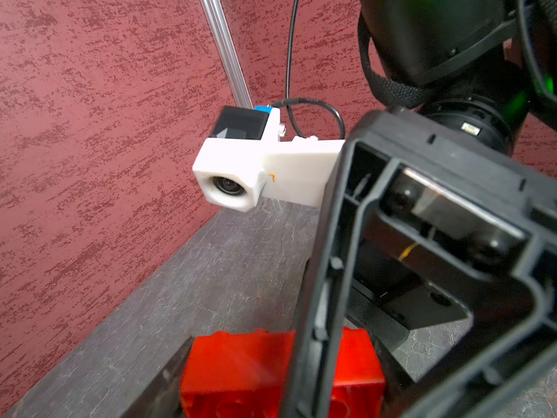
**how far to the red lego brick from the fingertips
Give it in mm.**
24 mm from the fingertips.

